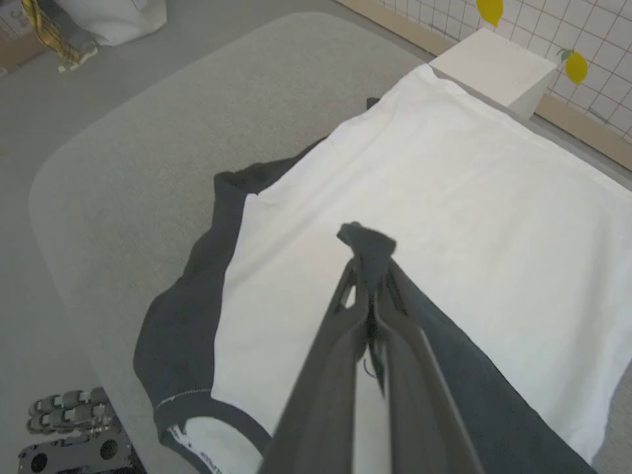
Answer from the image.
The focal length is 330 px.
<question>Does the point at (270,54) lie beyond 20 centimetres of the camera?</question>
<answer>Yes.</answer>
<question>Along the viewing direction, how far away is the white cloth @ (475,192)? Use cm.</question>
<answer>29.4 centimetres.</answer>
